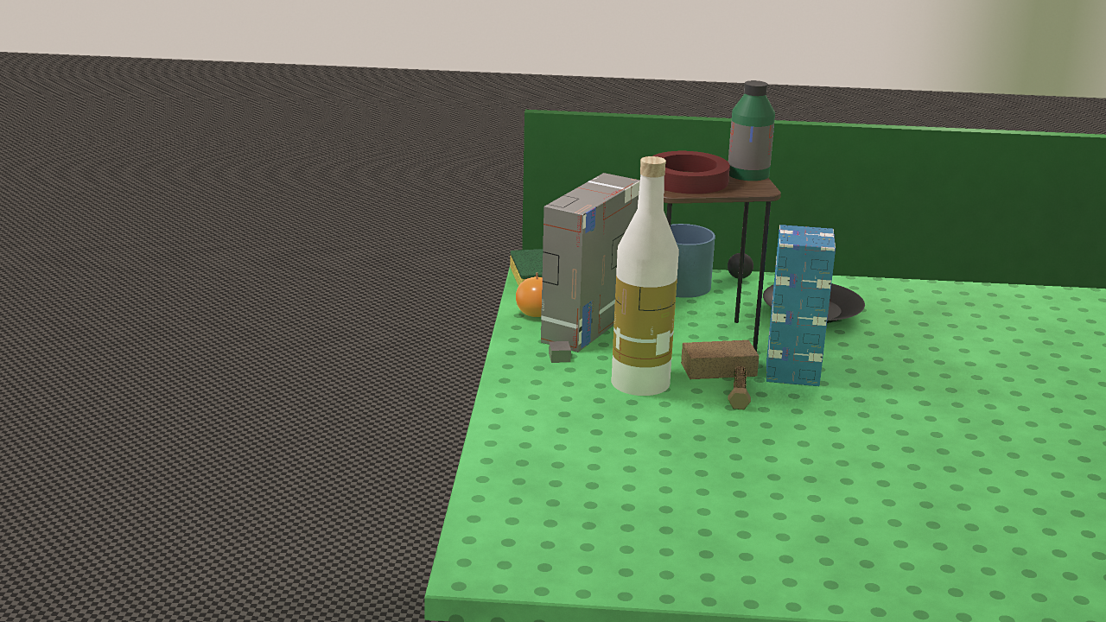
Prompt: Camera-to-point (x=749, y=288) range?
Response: Roughly 6.9 feet.

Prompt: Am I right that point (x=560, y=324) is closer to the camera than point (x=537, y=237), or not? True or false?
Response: true

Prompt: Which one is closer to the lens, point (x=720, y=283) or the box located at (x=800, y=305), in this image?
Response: The box located at (x=800, y=305) is closer.

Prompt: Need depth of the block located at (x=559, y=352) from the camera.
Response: Somewhere near 6.0 feet.

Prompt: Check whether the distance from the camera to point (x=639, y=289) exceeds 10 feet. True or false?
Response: false

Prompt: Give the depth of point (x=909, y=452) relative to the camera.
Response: 5.4 feet, roughly.

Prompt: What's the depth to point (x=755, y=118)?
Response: The depth is 5.9 feet.

